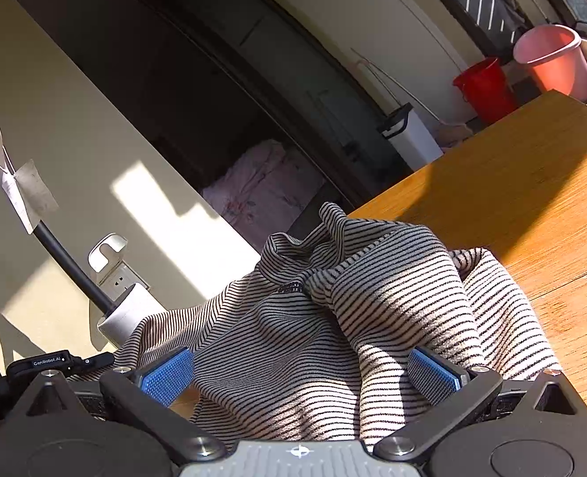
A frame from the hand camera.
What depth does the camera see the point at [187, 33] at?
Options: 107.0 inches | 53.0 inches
53.0 inches
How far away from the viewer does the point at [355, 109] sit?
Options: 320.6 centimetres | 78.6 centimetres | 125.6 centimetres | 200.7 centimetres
200.7 centimetres
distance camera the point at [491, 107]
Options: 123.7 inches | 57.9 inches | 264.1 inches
57.9 inches
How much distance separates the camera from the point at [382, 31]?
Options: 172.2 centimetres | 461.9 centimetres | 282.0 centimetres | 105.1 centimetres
172.2 centimetres
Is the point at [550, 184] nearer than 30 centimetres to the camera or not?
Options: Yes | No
Yes
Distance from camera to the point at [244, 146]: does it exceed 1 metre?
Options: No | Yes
Yes
